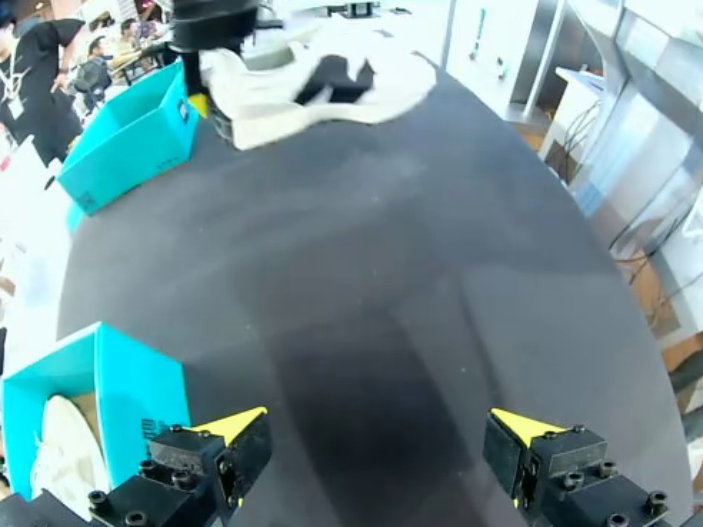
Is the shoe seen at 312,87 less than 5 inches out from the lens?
no
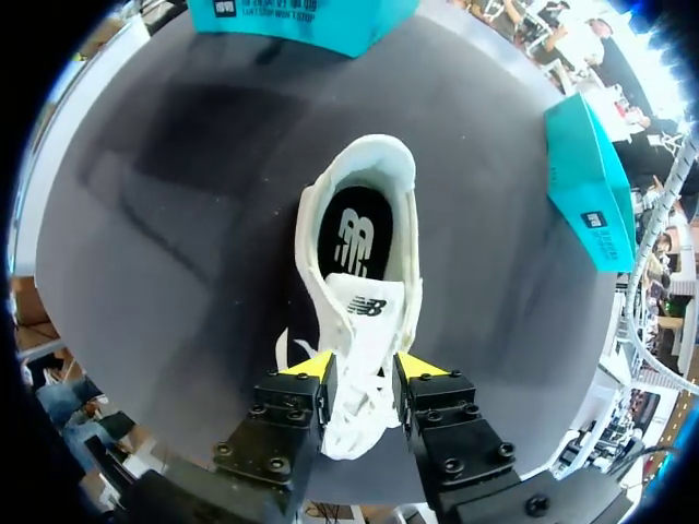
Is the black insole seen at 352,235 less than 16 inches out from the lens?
yes
